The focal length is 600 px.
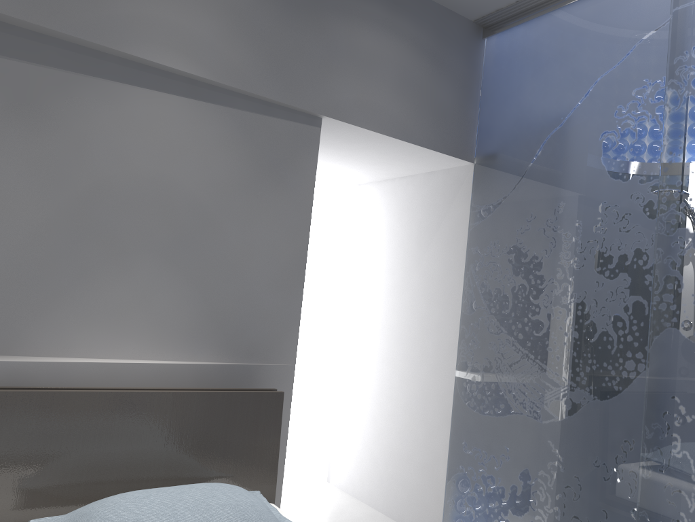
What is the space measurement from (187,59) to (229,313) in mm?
1002

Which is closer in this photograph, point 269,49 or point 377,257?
point 269,49

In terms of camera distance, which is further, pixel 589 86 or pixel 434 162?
pixel 434 162

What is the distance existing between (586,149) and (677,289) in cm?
75

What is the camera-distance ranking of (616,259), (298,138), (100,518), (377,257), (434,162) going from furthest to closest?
(377,257) > (434,162) > (298,138) > (616,259) > (100,518)

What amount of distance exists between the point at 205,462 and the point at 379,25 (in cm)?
207

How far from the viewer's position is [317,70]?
104 inches

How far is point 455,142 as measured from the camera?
3.14 m

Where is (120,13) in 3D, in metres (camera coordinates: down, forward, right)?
(-0.88, 2.15, -0.81)

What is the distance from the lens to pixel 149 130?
2.27 m

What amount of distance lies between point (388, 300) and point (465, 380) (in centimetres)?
81

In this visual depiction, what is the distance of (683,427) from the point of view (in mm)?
2133

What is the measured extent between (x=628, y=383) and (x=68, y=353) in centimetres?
209

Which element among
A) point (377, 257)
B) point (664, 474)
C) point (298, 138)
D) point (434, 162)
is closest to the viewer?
point (664, 474)

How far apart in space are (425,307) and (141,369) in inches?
67.4

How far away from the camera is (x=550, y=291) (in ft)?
8.84

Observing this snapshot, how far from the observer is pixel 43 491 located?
73.0 inches

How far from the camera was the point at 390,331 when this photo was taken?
3.64 metres

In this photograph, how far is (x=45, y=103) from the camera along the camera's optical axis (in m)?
2.07

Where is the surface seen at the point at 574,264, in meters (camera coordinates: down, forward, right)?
(0.01, 2.61, 0.98)

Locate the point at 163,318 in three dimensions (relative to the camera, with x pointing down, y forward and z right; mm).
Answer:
(219, 2297, -703)

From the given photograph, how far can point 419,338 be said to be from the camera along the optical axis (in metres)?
3.41

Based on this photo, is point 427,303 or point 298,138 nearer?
point 298,138
